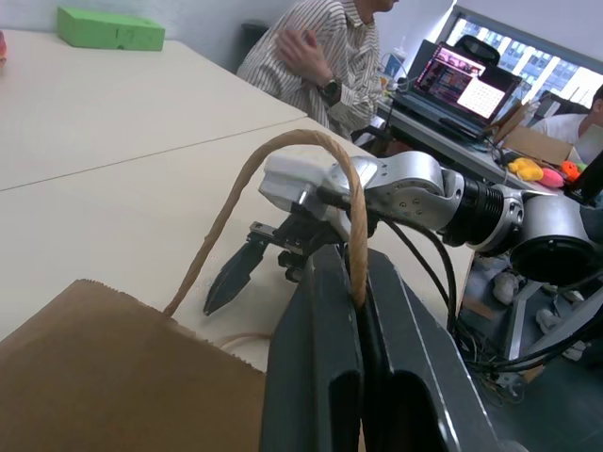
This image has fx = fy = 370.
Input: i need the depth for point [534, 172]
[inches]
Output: 39.7 in
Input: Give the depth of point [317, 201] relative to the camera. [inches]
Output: 10.2 in
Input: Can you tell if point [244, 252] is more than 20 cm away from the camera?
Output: Yes
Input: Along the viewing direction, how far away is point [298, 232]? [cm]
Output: 28.3 cm
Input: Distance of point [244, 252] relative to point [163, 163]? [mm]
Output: 206 mm
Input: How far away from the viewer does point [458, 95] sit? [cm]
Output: 105.2 cm
